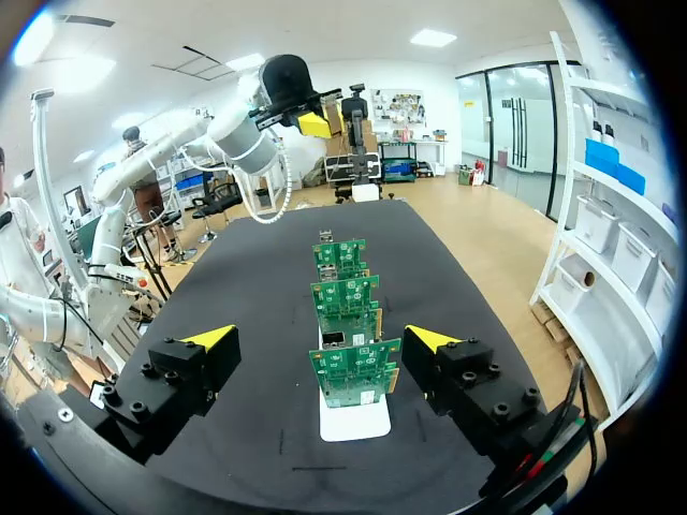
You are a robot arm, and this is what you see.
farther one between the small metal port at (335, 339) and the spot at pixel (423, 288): the spot at pixel (423, 288)
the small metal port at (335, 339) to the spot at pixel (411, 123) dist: 4.62 m
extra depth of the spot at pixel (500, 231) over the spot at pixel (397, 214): 1.22 m
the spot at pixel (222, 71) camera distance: 2.85 m
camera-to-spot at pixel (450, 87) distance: 3.26 m
